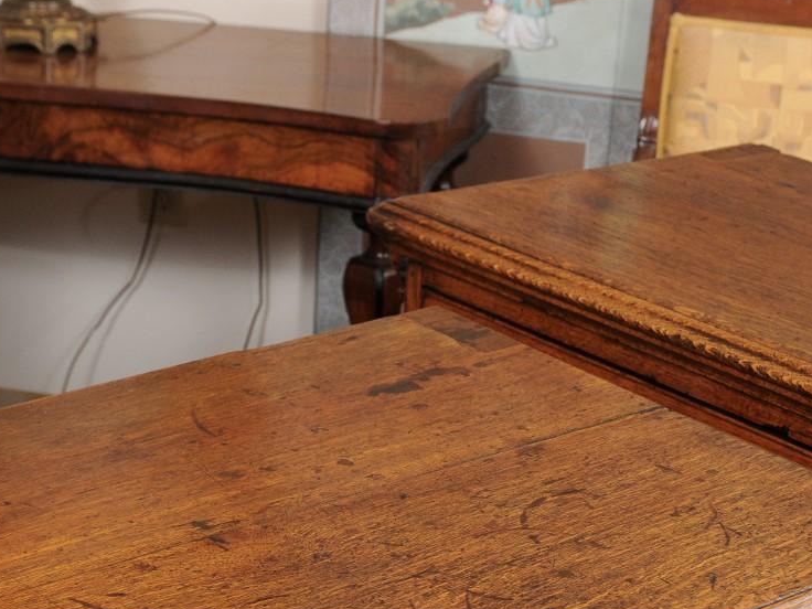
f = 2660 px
Query: What is the depth value of the electrical cord at 123,291? (in m)
Result: About 3.6 m.
Query: If I'm looking through this camera, how far away is the wooden drawer front at 49,131? (in m)
Result: The depth is 3.1 m.
Query: How far from the camera would you say the lamp base at 36,23 is? (in m)
Result: About 3.2 m from the camera.
Query: For this image, is the surface at 147,333 less than 9 m away from the camera? (Y/N)
Result: Y
